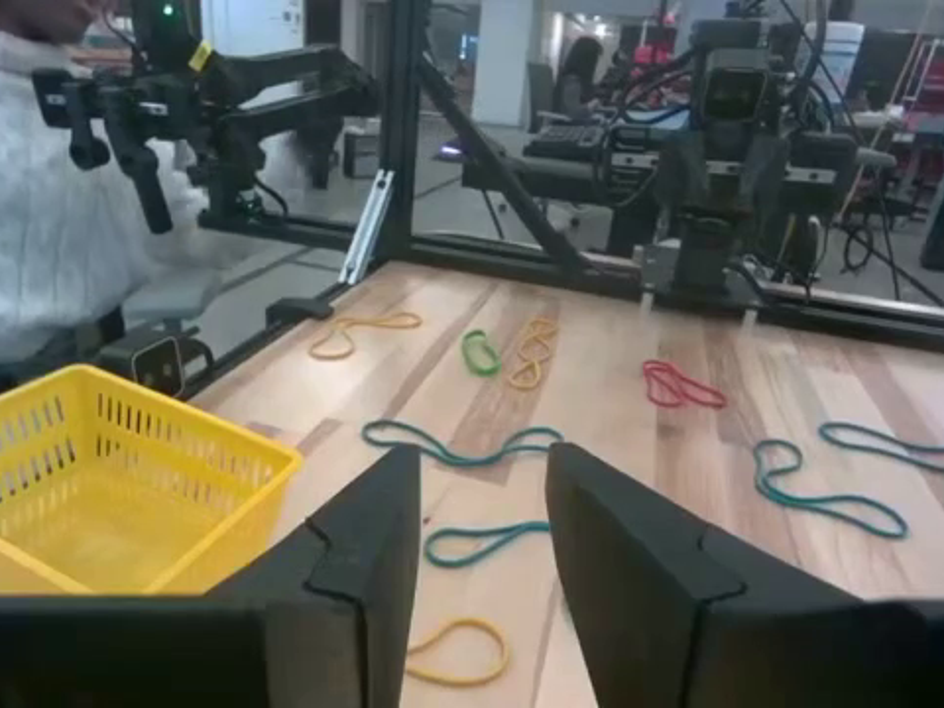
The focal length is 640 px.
the depth at the shallow yellow plastic bin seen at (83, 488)?
a. 333mm
b. 573mm
c. 193mm
d. 987mm
=> a
Is the tool tip left of the shallow yellow plastic bin?
a. No
b. Yes
=> a
